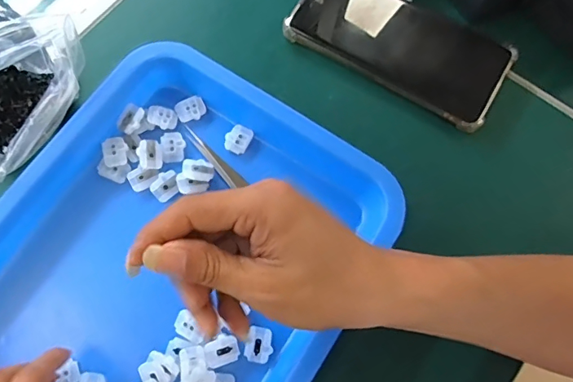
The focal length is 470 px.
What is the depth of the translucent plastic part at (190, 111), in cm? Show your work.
Edges: (177, 116), (204, 103)
Actual size ≈ 2.3 cm
Apparent size = √((204 − 177)² + (116 − 103)²) = 30 px
Depth = focal length × actual size / apparent size = 470 × 2.3 / 30 = 36.0 cm
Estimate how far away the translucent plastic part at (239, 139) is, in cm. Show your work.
Edges: (245, 126), (230, 152)
Actual size ≈ 2.2 cm
Apparent size = √((245 − 230)² + (152 − 126)²) = 30 px
Depth = focal length × actual size / apparent size = 470 × 2.2 / 30 = 34.5 cm
